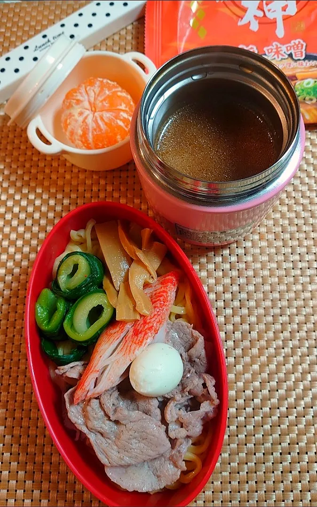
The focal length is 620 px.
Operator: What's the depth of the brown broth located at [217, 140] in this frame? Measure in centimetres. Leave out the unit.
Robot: 32.2
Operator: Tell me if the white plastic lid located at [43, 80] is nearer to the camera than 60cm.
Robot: Yes
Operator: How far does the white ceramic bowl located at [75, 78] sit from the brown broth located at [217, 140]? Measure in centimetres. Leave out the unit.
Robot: 10.5
